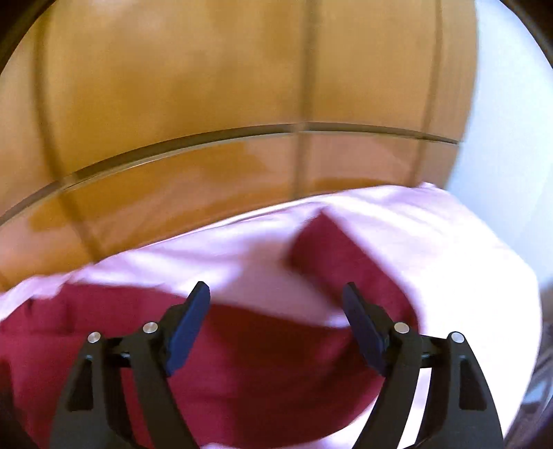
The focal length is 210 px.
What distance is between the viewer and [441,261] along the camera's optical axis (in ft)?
0.964

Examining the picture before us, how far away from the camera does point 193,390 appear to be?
139 millimetres

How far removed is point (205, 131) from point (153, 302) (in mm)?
247

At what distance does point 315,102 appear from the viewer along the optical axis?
327 millimetres

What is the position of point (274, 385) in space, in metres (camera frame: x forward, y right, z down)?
(0.151, -0.001, 0.135)

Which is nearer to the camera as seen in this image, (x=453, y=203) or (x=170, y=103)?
(x=170, y=103)

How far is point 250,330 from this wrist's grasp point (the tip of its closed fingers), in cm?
9.3

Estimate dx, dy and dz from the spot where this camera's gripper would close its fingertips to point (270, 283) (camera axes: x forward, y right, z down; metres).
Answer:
(0.125, -0.008, 0.026)

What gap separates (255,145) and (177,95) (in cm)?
15.5

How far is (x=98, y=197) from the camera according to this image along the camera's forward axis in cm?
25.1

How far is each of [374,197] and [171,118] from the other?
1.397 feet

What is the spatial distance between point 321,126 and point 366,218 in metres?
0.192

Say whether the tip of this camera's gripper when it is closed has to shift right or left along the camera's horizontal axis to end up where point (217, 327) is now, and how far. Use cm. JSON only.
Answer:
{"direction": "left", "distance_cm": 6.0}

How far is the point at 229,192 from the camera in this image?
0.371 m

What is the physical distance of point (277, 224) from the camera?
0.351 metres

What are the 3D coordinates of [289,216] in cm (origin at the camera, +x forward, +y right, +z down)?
(36.9, 2.3, -2.8)

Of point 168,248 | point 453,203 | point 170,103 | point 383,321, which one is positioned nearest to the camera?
point 383,321

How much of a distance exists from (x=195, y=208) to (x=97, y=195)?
182 millimetres

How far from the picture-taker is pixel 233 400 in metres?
0.138

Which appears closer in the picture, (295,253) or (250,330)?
(250,330)

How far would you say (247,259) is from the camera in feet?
0.939

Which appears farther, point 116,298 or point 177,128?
point 177,128

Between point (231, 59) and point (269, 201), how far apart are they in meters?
0.274

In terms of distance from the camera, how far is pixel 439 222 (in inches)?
15.06

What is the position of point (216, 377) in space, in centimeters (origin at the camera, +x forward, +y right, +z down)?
(15.2, -5.3, 13.0)

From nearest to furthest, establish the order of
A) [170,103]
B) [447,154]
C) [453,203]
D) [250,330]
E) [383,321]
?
[383,321] → [250,330] → [170,103] → [453,203] → [447,154]

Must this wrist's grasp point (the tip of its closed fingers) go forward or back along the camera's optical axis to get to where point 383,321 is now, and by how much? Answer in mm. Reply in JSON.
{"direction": "back", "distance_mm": 53}
